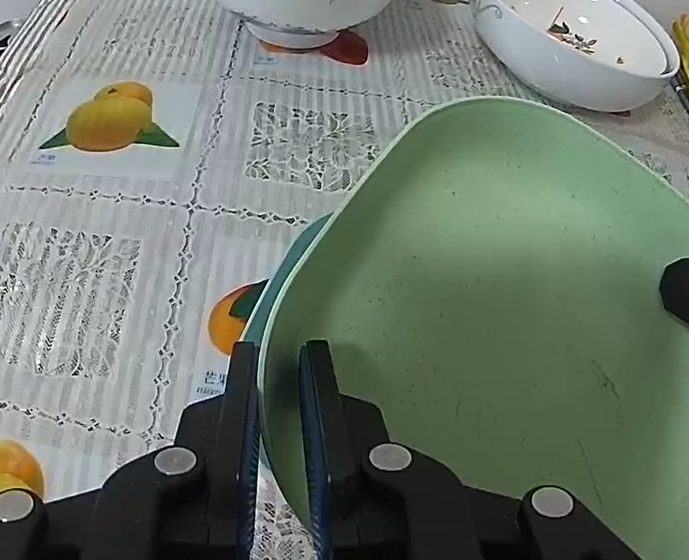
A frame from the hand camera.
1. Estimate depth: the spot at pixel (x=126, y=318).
23.1 cm.
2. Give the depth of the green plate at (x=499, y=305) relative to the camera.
15.3 cm.
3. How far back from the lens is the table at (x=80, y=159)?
27.3 cm.
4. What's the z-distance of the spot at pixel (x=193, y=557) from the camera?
6.7 cm.
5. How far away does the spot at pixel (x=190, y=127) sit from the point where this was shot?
30.0 cm.
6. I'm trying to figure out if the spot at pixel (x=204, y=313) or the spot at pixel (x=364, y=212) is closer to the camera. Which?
The spot at pixel (x=364, y=212).
